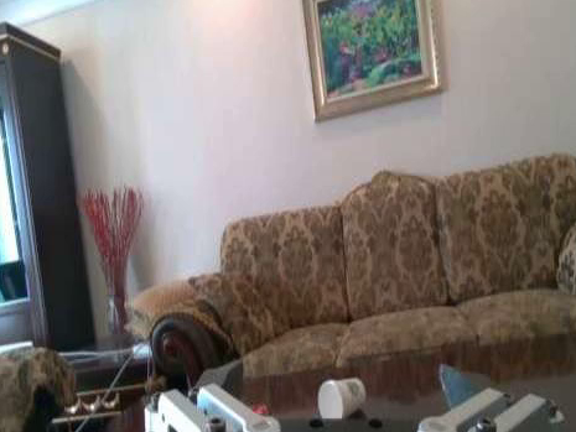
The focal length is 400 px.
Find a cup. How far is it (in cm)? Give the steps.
Location: (341, 397)
Opposite edges: (317, 398), (366, 398)
Apparent span = 366 − 317 = 49 px
Physical span ≈ 11.1 cm
Distance from the camera = focal length × physical span / apparent span = 400 × 11.1 / 49 = 90.6 cm
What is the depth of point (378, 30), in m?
2.52
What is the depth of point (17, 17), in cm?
298.1
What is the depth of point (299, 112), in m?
2.64
